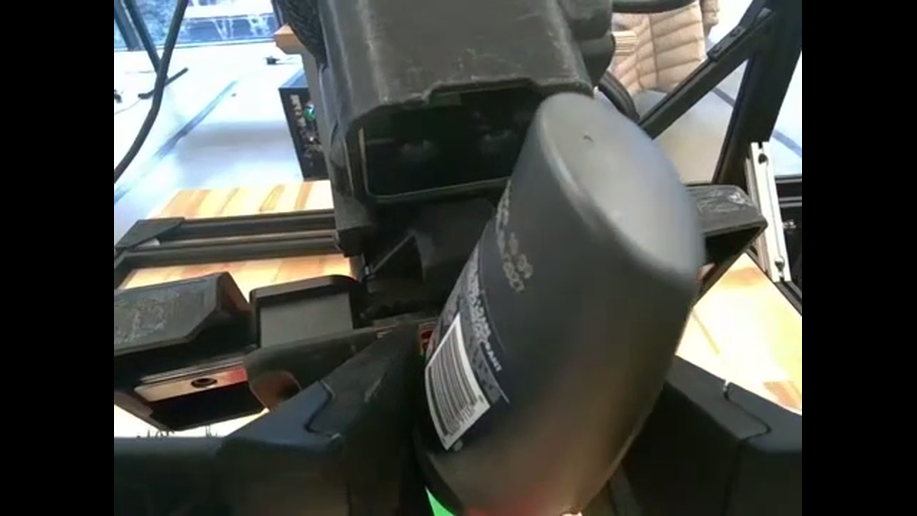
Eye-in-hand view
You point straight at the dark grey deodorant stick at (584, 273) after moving 0.4 centimeters to the right and 3.5 centimeters up.
